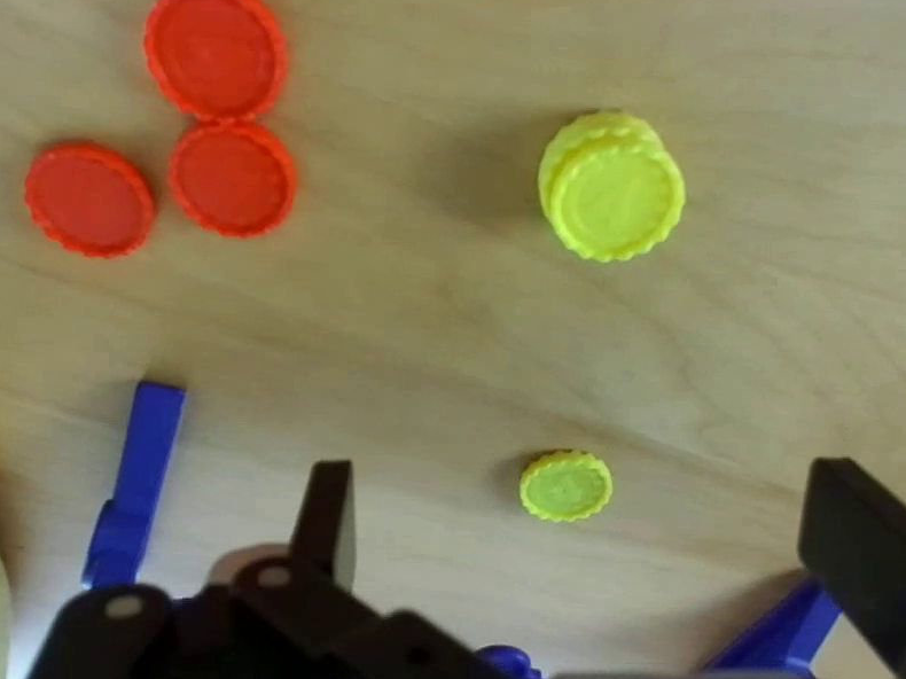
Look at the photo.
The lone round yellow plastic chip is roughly 3 cm across.
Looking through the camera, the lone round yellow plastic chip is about 30 cm away.
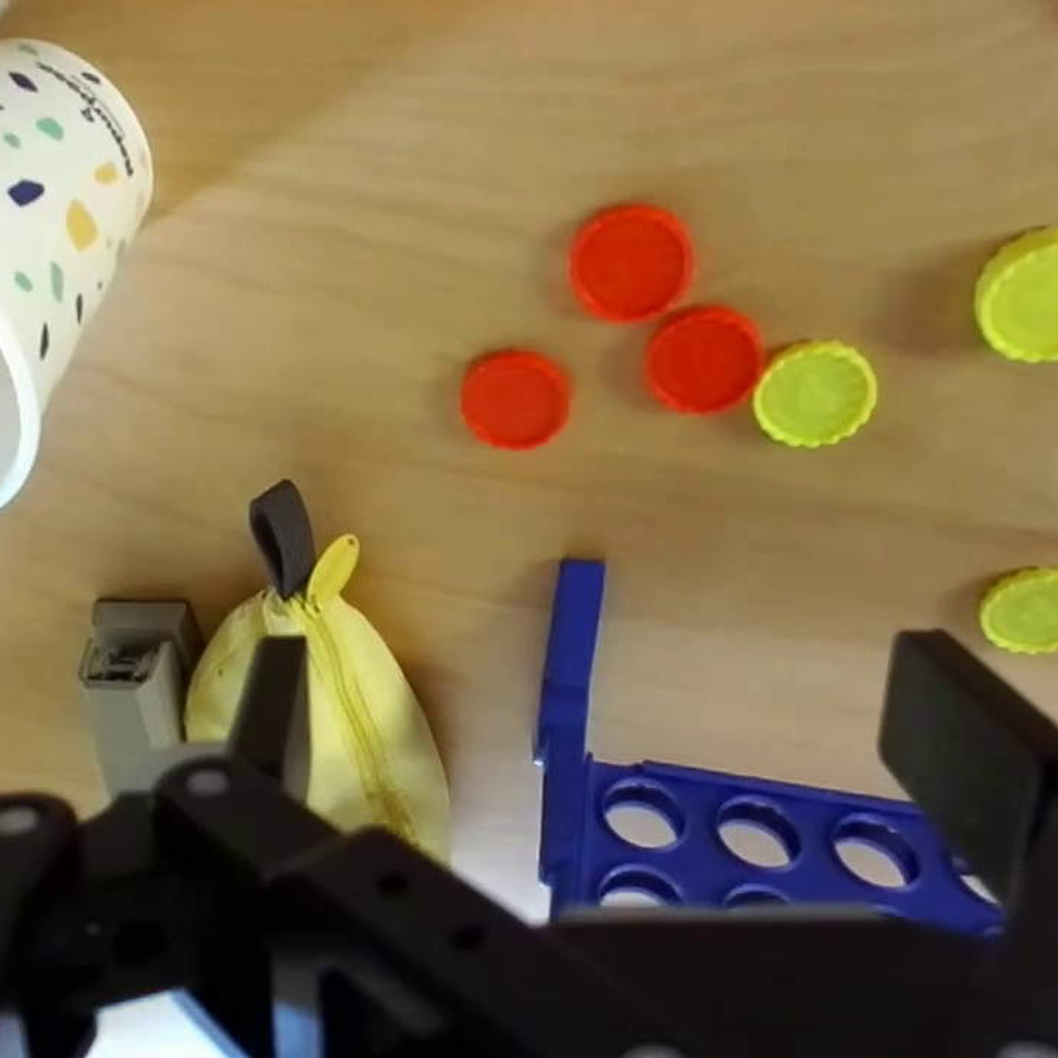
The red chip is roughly 3 cm across.
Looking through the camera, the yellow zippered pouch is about 38 cm away.
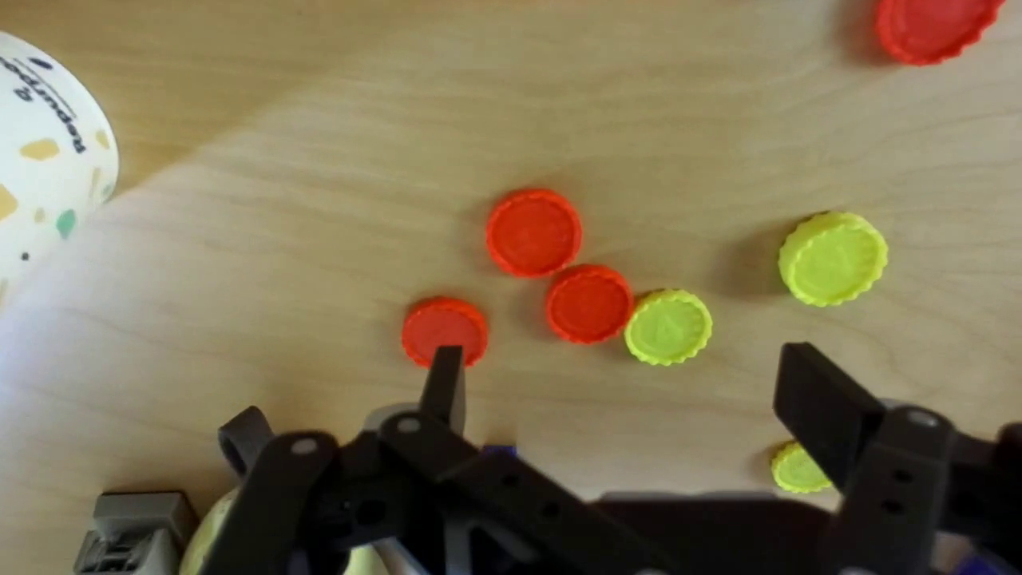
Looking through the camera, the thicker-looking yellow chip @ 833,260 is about 20 cm away.
